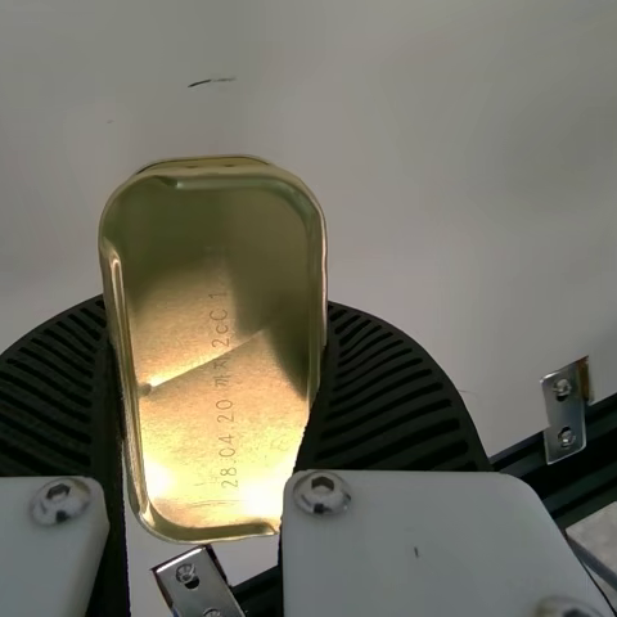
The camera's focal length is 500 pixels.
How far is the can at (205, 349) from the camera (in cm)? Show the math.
True size ≈ 4.5 cm
Edges: (118, 357), (325, 340)
Size in pixels = √((325 − 118)² + (357 − 340)²) = 208 px
Depth = focal length × true size / size in pixels = 500 × 4.5 / 208 = 10.8 cm
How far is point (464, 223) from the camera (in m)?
0.303
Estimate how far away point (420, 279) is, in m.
0.304
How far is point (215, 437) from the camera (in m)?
0.116
